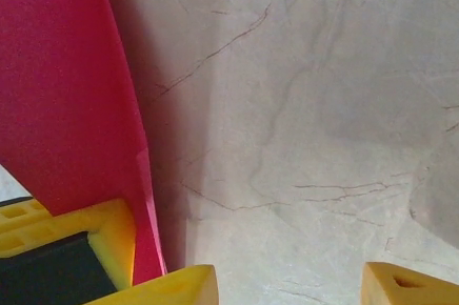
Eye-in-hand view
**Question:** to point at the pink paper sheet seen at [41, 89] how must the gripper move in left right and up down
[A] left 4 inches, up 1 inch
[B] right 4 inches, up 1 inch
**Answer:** A

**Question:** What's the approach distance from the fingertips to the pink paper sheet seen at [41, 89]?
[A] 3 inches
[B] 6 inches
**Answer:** A

